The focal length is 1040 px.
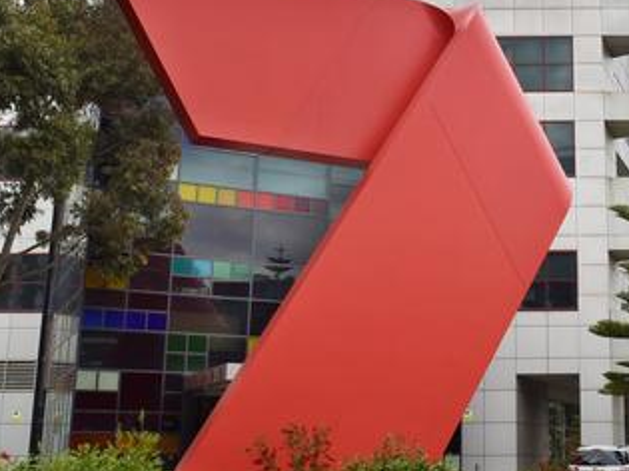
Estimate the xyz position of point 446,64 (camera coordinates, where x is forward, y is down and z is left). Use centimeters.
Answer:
(1208, -200, -154)

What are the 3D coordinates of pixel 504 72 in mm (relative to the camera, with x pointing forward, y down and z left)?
(12728, -2018, -2343)

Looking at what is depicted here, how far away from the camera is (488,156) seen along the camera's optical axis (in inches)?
486

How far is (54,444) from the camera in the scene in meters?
29.6

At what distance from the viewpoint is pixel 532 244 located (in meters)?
12.7

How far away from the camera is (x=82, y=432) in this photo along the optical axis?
90.7 ft

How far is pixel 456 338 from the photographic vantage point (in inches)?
470

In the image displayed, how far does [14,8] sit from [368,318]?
32.5 feet

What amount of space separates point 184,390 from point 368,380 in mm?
17339

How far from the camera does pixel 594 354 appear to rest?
94.0 ft

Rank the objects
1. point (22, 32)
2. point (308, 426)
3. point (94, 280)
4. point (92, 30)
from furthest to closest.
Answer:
point (94, 280) → point (92, 30) → point (22, 32) → point (308, 426)

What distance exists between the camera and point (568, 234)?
29.3m

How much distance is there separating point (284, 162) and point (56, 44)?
1206 centimetres

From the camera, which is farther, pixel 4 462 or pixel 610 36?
pixel 610 36

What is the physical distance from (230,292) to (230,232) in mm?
1606

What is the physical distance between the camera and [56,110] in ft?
61.3

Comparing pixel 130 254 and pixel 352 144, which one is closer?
pixel 352 144

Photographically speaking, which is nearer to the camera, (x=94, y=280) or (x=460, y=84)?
(x=460, y=84)

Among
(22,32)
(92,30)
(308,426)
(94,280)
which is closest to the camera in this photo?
(308,426)

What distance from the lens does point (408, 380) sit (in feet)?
38.3

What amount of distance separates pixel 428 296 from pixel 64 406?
19.1 meters

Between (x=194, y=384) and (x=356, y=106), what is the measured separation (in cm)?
1733

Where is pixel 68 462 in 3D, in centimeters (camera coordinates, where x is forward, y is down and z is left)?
(797, 165, 177)
